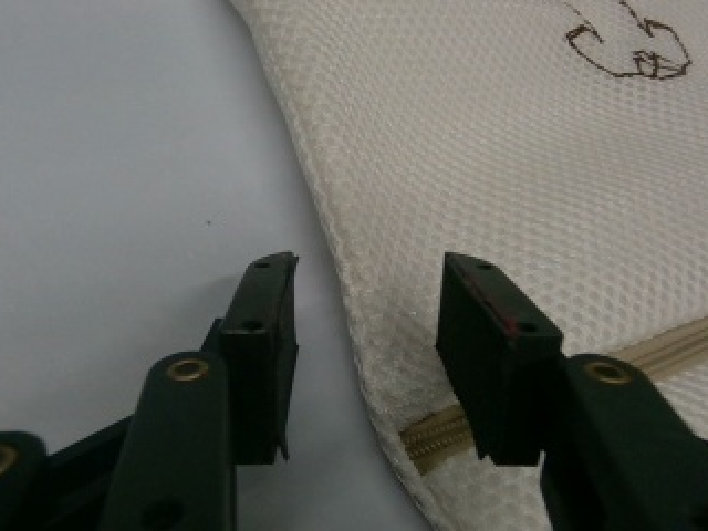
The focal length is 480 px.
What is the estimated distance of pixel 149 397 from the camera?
61 millimetres

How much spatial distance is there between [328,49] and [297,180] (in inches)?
2.00

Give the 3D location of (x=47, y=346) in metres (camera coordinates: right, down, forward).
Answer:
(-0.073, 0.019, 0.109)

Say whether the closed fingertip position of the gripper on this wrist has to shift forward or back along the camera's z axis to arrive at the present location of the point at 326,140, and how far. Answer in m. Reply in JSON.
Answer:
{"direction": "forward", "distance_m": 0.036}

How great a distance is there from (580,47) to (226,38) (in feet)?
0.463

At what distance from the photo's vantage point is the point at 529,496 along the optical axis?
10.2 centimetres

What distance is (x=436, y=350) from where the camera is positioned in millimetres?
110

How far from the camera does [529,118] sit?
0.582ft

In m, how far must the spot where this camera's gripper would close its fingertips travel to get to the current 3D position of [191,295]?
0.046

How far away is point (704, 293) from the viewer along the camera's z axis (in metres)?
0.161

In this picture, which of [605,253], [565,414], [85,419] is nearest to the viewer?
[565,414]

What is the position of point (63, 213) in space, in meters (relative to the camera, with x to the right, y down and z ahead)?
(-0.077, -0.014, 0.122)

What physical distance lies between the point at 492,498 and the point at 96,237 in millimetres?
113

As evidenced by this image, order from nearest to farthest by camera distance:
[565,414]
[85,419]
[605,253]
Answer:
[565,414] < [85,419] < [605,253]

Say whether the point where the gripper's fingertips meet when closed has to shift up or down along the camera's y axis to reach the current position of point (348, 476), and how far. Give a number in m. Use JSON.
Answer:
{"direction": "down", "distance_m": 0.041}

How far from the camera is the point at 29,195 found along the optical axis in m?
0.121

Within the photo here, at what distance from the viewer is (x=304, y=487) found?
11.6 centimetres

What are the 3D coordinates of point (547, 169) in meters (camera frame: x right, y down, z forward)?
(0.067, -0.033, 0.170)

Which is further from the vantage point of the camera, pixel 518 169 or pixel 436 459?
pixel 518 169

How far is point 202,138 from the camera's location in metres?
0.141

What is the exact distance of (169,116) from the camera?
14.0 centimetres

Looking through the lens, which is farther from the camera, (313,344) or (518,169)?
(518,169)

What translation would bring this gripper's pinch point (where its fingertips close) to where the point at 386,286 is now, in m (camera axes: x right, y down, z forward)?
(0.006, -0.002, 0.011)

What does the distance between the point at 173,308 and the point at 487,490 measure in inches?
3.36

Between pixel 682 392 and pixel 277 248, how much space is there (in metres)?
0.121

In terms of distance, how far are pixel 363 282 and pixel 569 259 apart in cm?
7.2
